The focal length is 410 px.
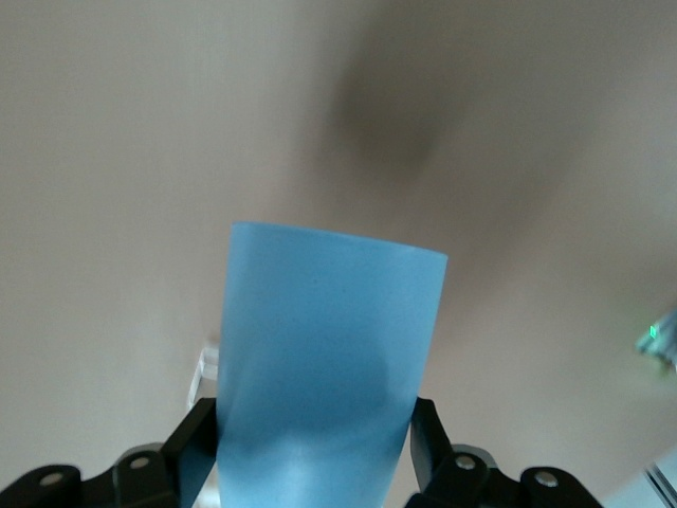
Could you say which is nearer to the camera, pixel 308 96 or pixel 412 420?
pixel 412 420

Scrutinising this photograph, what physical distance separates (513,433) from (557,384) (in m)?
0.111

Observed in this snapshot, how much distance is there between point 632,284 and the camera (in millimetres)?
462

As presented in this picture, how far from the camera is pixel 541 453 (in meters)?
0.641

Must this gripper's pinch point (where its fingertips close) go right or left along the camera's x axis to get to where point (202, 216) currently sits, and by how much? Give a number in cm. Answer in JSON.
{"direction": "left", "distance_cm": 11.8}

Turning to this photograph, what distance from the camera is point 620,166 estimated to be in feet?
1.254

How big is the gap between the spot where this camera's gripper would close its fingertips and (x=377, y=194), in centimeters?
25.0

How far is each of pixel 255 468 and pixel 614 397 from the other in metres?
0.624

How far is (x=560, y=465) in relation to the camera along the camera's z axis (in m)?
0.665

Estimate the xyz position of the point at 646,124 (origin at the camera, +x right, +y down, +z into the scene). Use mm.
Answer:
(271, -119, 361)

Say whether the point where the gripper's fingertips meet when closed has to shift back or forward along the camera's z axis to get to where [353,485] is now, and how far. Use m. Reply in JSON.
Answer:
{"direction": "back", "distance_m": 0.040}

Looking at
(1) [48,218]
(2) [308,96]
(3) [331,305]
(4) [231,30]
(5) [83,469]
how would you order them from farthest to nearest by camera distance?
(5) [83,469] → (1) [48,218] → (2) [308,96] → (4) [231,30] → (3) [331,305]

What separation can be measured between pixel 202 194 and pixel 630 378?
595mm

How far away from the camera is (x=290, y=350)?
4.59 inches

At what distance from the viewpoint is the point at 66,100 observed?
31.5 cm

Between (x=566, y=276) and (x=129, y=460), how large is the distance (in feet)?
1.505

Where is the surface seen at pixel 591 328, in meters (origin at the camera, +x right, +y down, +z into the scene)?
(0.305, 0.086, 0.497)

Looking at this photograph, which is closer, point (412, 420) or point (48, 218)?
point (412, 420)

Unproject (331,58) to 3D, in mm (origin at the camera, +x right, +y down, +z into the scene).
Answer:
(-8, -154, 314)

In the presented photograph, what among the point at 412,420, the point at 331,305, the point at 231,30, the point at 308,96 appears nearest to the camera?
the point at 331,305

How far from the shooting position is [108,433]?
1.760 feet

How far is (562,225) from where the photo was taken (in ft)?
1.356

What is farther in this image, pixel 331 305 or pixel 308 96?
pixel 308 96

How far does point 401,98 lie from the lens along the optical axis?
1.097 ft

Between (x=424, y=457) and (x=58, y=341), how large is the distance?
1.515 feet

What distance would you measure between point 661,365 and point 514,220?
1.125 feet

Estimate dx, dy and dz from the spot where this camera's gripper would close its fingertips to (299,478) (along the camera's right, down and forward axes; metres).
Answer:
(-0.002, 0.003, -0.044)
